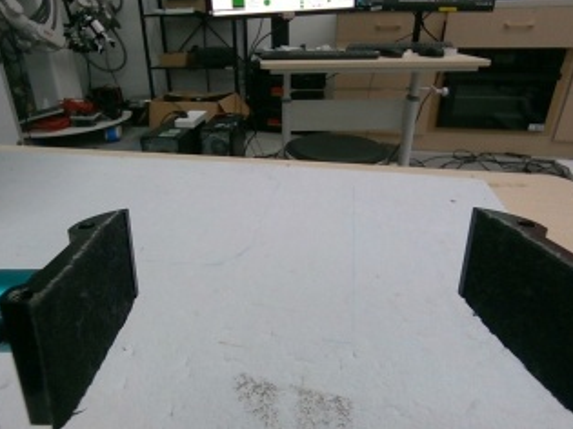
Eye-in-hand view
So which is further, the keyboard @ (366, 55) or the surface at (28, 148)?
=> the keyboard @ (366, 55)
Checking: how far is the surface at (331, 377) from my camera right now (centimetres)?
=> ~19.0 cm
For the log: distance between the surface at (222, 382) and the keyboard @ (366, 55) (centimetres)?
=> ~153.1 cm
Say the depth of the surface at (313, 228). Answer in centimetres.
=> ~32.0 cm
